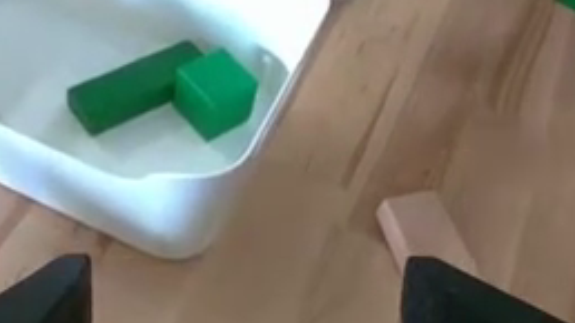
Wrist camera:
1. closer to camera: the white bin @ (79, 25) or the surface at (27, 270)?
The surface at (27, 270) is the nearer one.
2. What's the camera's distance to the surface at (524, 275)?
Close to 0.365 m.
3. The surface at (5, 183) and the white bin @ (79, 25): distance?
Best guess: 0.113 m.
